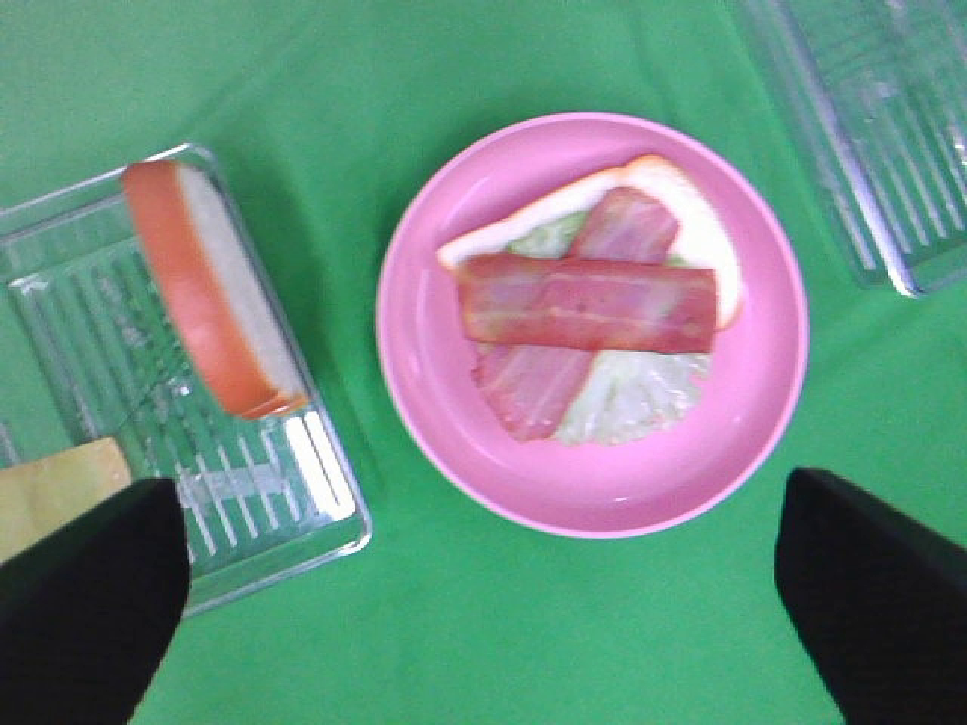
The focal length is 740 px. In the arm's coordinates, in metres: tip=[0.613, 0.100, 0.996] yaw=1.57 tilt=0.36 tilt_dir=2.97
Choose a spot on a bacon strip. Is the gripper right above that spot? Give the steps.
Bacon strip: at (519, 301)
Going straight down, the gripper lands at: (436, 390)
Offset right in the picture ≈ 0.038 m
Offset up in the picture ≈ 0.045 m
Picture right, in the arm's axes = (cos(yaw), sin(yaw)) = (cos(1.57), sin(1.57)) = (0.001, 1.000)
Picture up, in the arm's axes = (-sin(yaw), cos(yaw)) = (-1.000, 0.001)
Move = offset right × picture right + offset up × picture up = 0.038 × (0.001, 1.000) + 0.045 × (-1.000, 0.001) = (-0.045, 0.038) m
Goal = tip + move = (0.613, 0.100) + (-0.045, 0.038) = (0.568, 0.138) m
Distance to move = √((-0.045)² + 0.038²) = 0.059 m
Lined up (within 0.02 m)? 0.059 ≥ 0.02, so no
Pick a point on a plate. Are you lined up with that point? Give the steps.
Plate: at (642, 487)
Going straight down, the gripper lands at: (436, 390)
Offset right in the picture ≈ 0.105 m
Offset up in the picture ≈ -0.047 m
Picture right, in the arm's axes = (cos(yaw), sin(yaw)) = (cos(1.57), sin(1.57)) = (0.001, 1.000)
Picture up, in the arm's axes = (-sin(yaw), cos(yaw)) = (-1.000, 0.001)
Move = offset right × picture right + offset up × picture up = 0.105 × (0.001, 1.000) + (-0.047) × (-1.000, 0.001) = (0.047, 0.105) m
Goal = tip + move = (0.613, 0.100) + (0.047, 0.105) = (0.660, 0.205) m
Distance to move = √(0.047² + 0.105²) = 0.115 m
Lined up (within 0.02 m)? 0.115 ≥ 0.02, so no
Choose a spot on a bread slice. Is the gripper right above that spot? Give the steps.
Bread slice: at (206, 278)
Going straight down, the gripper lands at: (436, 390)
Offset right in the picture ≈ -0.079 m
Offset up in the picture ≈ 0.046 m
Picture right, in the arm's axes = (cos(yaw), sin(yaw)) = (cos(1.57), sin(1.57)) = (0.001, 1.000)
Picture up, in the arm's axes = (-sin(yaw), cos(yaw)) = (-1.000, 0.001)
Move = offset right × picture right + offset up × picture up = -0.079 × (0.001, 1.000) + 0.046 × (-1.000, 0.001) = (-0.046, -0.079) m
Goal = tip + move = (0.613, 0.100) + (-0.046, -0.079) = (0.567, 0.021) m
Distance to move = √((-0.046)² + (-0.079)²) = 0.091 m
Lined up (within 0.02 m)? 0.091 ≥ 0.02, so no
